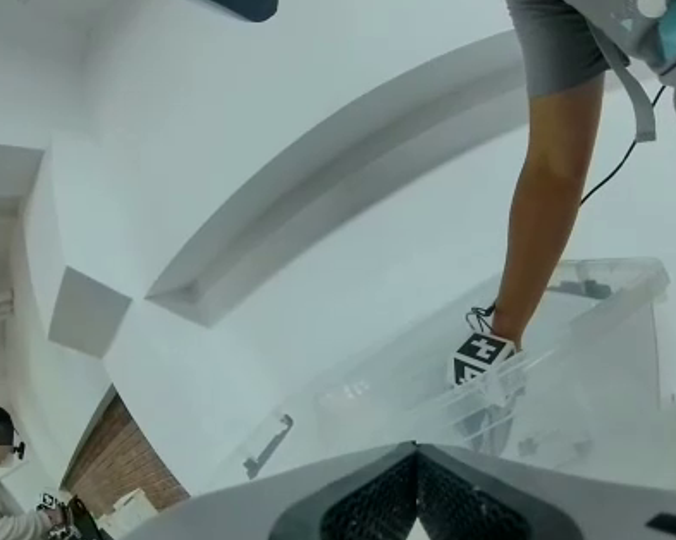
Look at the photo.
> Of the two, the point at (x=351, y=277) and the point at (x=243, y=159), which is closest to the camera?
point at (x=243, y=159)
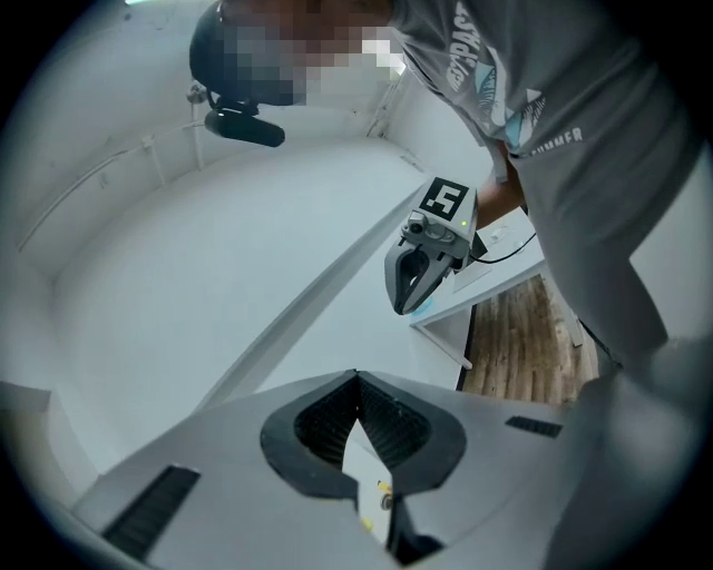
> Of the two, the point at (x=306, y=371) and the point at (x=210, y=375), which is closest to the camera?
point at (x=210, y=375)
